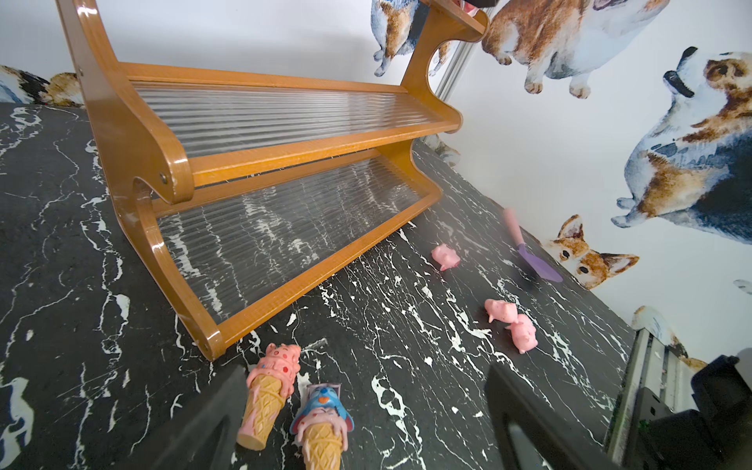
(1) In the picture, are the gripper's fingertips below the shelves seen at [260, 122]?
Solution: Yes.
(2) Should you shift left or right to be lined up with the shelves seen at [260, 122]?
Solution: Left, as far as I can tell.
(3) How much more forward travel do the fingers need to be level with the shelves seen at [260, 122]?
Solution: It's 0.189 meters.
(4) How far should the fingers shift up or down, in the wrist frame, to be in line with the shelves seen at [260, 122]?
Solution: Jog 0.062 meters up.
